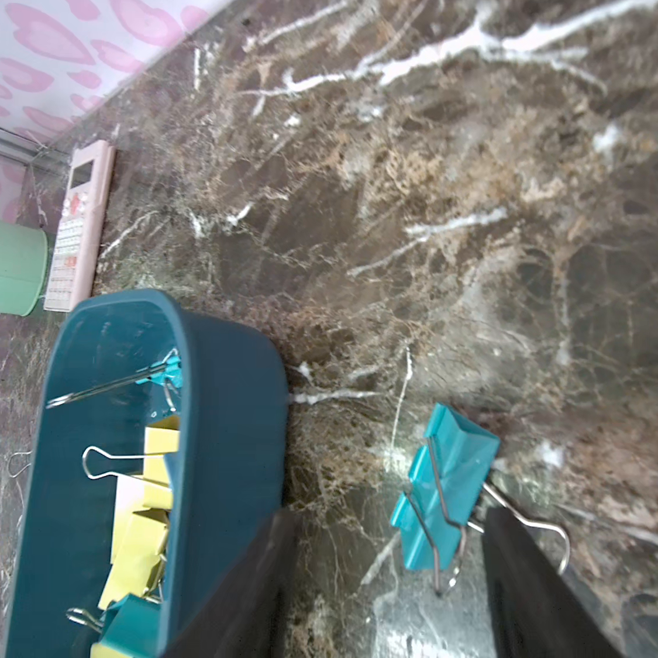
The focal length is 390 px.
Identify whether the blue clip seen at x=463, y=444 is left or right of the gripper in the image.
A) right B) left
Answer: A
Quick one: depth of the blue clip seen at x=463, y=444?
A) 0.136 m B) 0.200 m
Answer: A
